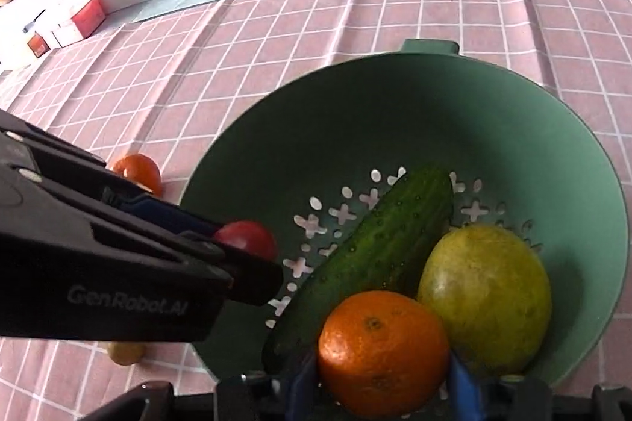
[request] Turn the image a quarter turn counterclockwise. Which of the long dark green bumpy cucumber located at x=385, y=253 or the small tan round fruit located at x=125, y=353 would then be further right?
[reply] the small tan round fruit
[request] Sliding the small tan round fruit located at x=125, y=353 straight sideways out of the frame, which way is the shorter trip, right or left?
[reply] left
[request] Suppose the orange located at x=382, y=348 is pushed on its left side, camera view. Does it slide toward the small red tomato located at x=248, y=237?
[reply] no
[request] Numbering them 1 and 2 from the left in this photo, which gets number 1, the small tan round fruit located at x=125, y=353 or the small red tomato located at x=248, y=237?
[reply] the small tan round fruit
